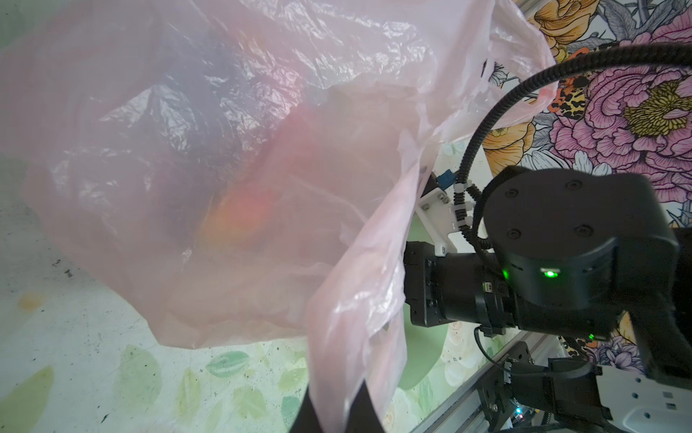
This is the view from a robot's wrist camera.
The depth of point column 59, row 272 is 0.19 m.
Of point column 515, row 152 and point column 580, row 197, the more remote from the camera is point column 515, row 152.
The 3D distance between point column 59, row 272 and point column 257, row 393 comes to 0.19 m.
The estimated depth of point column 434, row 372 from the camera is 0.37 m.
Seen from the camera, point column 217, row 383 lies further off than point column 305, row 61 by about 0.04 m.
